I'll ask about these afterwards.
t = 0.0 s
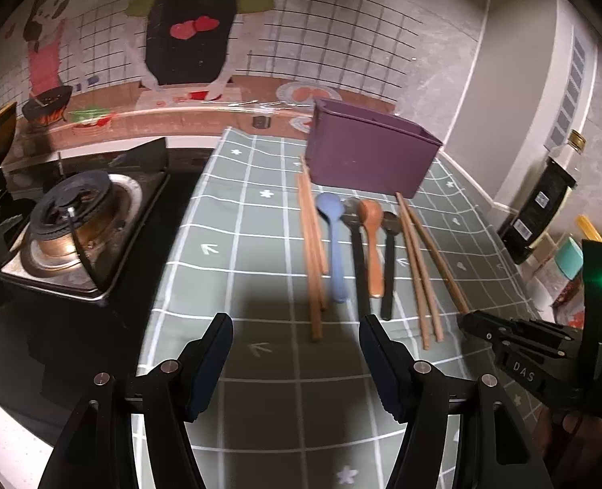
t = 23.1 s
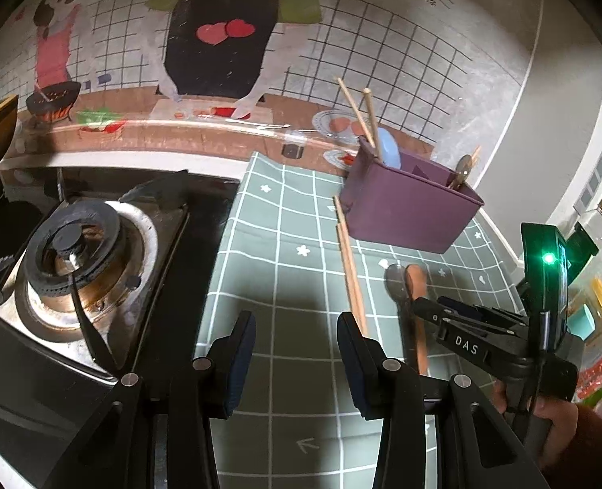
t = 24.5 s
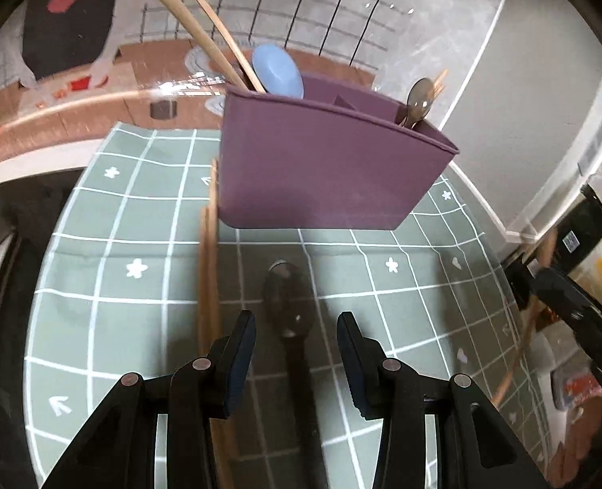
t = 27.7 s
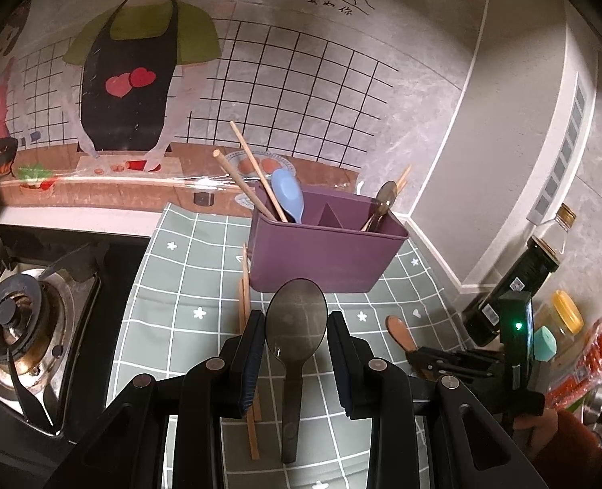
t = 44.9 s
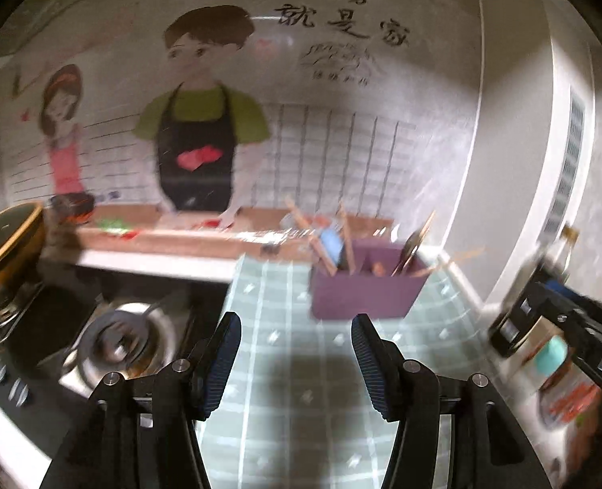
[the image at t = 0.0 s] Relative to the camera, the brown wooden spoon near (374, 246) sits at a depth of 25 centimeters.
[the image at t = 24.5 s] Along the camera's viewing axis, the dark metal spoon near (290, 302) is 16 centimeters out.
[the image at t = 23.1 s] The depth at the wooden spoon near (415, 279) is 26 centimeters.
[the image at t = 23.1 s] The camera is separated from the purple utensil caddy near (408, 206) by 27 centimeters.
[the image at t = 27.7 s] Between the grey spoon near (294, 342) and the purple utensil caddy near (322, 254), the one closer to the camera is the grey spoon.
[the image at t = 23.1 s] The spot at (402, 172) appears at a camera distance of 24 centimeters.
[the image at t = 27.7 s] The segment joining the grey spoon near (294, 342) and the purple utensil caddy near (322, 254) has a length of 17 centimeters.
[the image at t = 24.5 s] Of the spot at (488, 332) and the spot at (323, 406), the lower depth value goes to the spot at (323, 406).
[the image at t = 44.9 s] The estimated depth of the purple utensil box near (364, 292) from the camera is 36 centimeters.
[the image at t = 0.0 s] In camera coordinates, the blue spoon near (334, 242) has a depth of 24 centimeters.
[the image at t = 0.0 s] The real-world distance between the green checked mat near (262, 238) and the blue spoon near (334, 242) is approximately 7 centimeters.
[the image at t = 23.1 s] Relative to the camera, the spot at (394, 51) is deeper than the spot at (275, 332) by 8 centimeters.
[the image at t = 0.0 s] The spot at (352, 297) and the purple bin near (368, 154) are 19 centimeters apart.
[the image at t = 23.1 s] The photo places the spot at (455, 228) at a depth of 30 centimeters.
